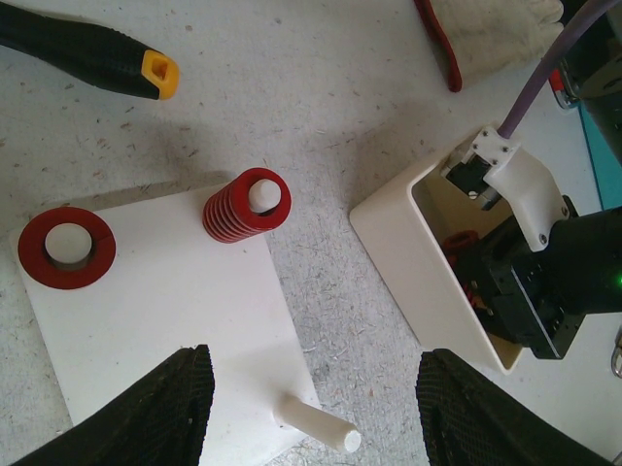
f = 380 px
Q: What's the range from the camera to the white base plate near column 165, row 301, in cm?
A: 19.6 cm
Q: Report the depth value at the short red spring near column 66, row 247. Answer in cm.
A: 12.8 cm
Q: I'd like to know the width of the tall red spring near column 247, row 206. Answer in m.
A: 0.027 m
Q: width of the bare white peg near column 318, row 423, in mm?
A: 13 mm
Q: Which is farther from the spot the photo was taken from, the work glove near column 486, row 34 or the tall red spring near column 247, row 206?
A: The work glove
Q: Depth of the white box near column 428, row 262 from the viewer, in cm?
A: 24.4 cm
